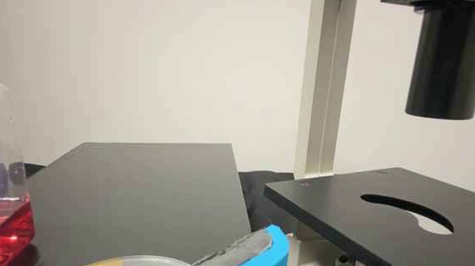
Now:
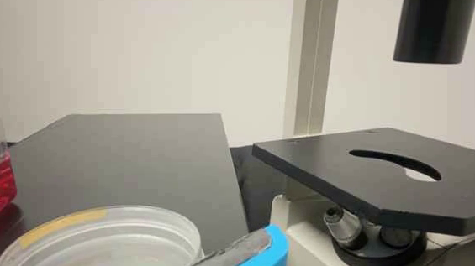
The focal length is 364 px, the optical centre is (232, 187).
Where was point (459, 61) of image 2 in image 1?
[472, 116]
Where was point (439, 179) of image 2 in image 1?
[452, 231]
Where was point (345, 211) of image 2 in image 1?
[357, 261]
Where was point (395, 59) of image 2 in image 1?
[407, 112]
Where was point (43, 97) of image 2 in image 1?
[58, 121]
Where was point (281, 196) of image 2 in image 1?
[291, 235]
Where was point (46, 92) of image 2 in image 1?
[61, 116]
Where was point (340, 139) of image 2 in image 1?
[351, 181]
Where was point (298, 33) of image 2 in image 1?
[310, 77]
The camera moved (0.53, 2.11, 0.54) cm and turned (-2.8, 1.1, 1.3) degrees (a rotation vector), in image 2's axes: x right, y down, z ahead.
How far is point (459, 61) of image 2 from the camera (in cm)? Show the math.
Same point in image 1: (472, 116)
Lens distortion: small
With the camera's turn undone = (472, 116) rotated by (2.8, -1.1, -1.3) degrees = (463, 93)
Shift in y = 93 - 61 = 32 px
Pixels from centre = 93 - 187 = -94 px
Depth = (focal length * move down - pixels from centre * move ahead) / shift = (364 * 2.11 - (-94) * 0.54) / 32 = (768.04 - (-50.76)) / 32 = 818.8 / 32 = 25.6 cm
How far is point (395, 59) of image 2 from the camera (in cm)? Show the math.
Same point in image 1: (407, 112)
Lens distortion: small
With the camera's turn undone = (407, 112) rotated by (2.8, -1.1, -1.3) degrees = (398, 90)
Shift in y = 90 - 59 = 31 px
Pixels from centre = 90 - 187 = -97 px
Depth = (focal length * move down - pixels from centre * move ahead) / shift = (364 * 2.11 - (-97) * 0.54) / 31 = (768.04 - (-52.38)) / 31 = 820.42 / 31 = 26.5 cm
